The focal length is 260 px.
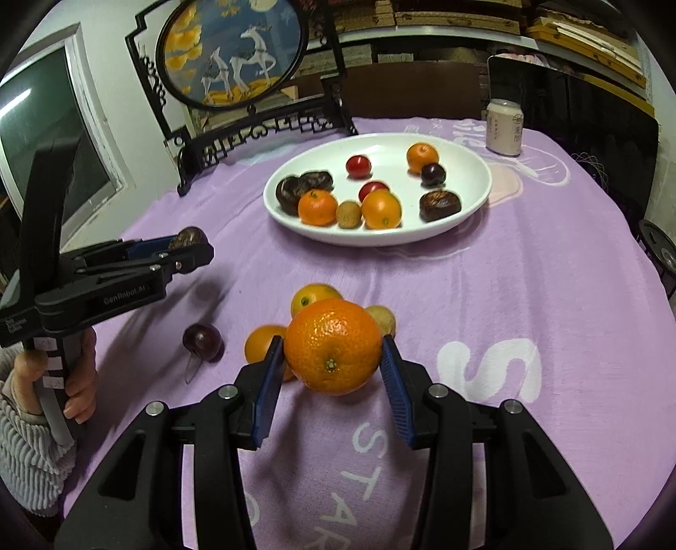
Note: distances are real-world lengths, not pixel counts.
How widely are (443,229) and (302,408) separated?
16.6 centimetres

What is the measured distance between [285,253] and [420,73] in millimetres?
1051

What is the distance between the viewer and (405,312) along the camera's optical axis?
17.5 centimetres

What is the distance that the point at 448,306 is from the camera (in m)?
0.170

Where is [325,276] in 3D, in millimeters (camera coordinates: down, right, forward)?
(0, -8, 215)

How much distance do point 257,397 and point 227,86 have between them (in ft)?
1.799

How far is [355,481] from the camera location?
106 millimetres

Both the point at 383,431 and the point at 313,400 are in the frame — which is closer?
the point at 383,431

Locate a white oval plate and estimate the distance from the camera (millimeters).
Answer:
[463, 152], 273 millimeters

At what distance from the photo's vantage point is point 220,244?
28.0 cm

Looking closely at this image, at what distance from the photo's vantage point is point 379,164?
0.334 metres

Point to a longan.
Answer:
[382,320]

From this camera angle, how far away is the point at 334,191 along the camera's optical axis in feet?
0.988

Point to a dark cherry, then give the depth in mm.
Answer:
(203, 341), 167 mm

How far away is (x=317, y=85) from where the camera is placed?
37.84 inches

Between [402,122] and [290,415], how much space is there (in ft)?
1.920

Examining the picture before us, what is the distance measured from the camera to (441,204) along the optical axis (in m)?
0.207

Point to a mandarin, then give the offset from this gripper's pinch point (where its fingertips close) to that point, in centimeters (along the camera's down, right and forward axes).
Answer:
(333, 345), offset (-0.9, -0.2, -3.0)

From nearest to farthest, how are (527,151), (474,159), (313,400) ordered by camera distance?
(313,400)
(474,159)
(527,151)

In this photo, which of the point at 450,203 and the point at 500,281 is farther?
the point at 450,203

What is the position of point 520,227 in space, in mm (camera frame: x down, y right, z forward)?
(-48, 180, 203)

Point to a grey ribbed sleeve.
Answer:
[25,432]
